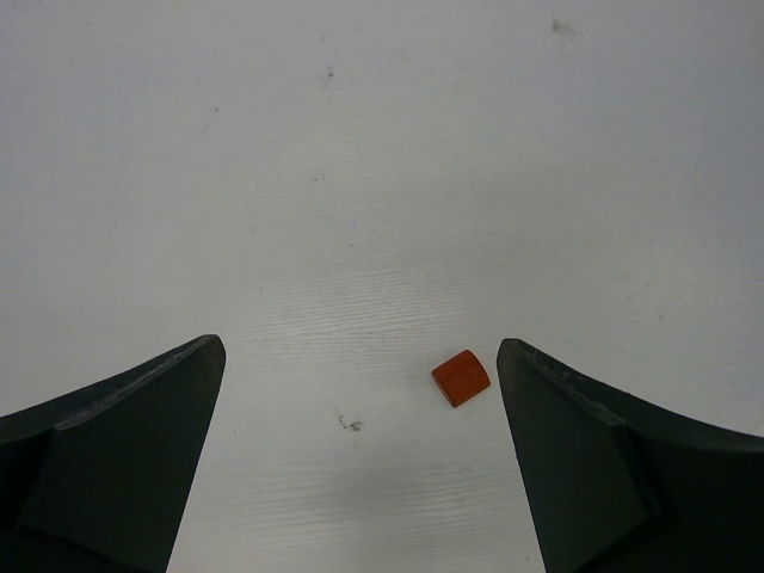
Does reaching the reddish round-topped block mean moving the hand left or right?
right
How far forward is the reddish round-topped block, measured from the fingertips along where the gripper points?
71 millimeters
